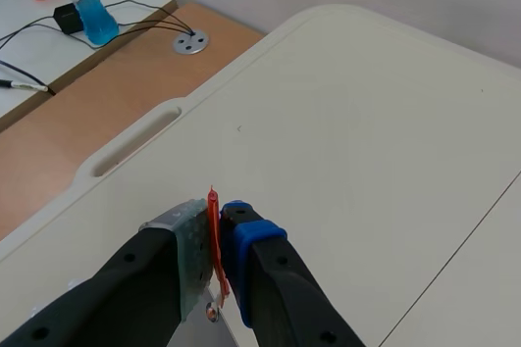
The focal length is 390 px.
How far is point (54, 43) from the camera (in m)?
0.83
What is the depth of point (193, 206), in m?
0.12
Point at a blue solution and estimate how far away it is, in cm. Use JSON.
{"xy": [98, 24], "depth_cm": 79.4}
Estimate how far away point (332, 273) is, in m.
0.27
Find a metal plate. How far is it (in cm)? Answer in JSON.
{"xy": [185, 45], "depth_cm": 78.4}
